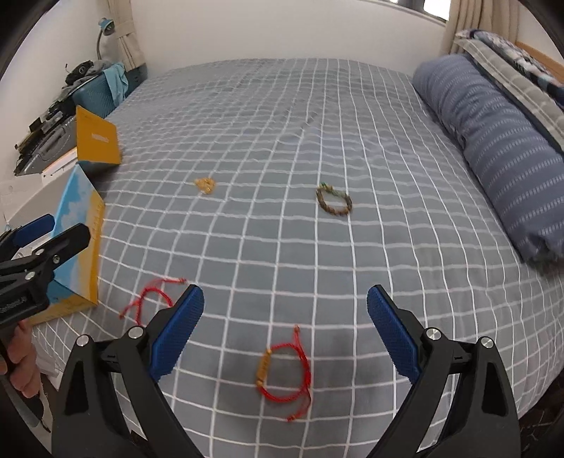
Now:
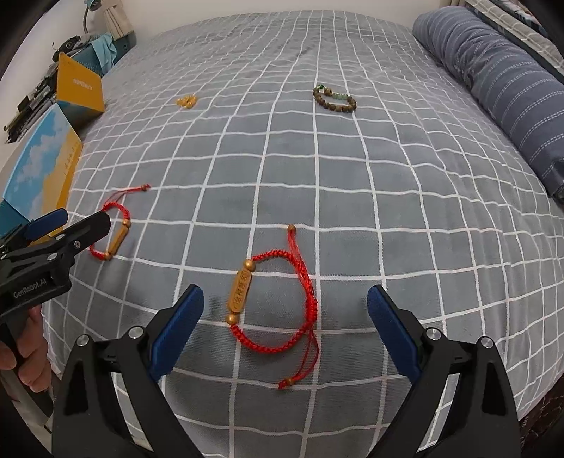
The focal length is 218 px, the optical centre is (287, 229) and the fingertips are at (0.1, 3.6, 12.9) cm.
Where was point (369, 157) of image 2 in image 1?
[356, 265]
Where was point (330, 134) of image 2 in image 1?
[327, 244]
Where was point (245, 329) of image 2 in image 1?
[267, 388]
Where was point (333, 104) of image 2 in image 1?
[332, 206]
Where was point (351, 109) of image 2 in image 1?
[347, 211]
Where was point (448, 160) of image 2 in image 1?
[423, 256]
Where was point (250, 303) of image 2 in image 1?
[270, 373]
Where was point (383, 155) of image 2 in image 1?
[367, 262]
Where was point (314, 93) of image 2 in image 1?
[318, 193]
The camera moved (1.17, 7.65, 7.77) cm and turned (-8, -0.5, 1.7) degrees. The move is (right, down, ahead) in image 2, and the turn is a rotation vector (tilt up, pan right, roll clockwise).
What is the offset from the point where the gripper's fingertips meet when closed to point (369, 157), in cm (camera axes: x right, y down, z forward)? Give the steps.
Same point in image 1: (356, 265)
Lens distortion: too large to triangulate
Estimated depth ≈ 19.4 cm
Right of the camera ≈ 8.0 cm
Down from the camera ≈ -7.0 cm
Offset = (right, down, depth) − fingertips = (8.0, -7.0, 19.4) − (0.1, 3.6, 12.9) = (7.9, -10.6, 6.5) cm
Between the fingers? no
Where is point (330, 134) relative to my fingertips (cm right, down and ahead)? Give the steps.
Same point in image 1: (327, 244)
Lens distortion: too large to triangulate
Estimated depth ≈ 21.0 cm
Right of the camera ≈ 4.5 cm
Down from the camera ≈ -10.0 cm
Offset = (right, down, depth) − fingertips = (4.5, -10.0, 21.0) − (0.1, 3.6, 12.9) = (4.4, -13.6, 8.1) cm
Between the fingers? no
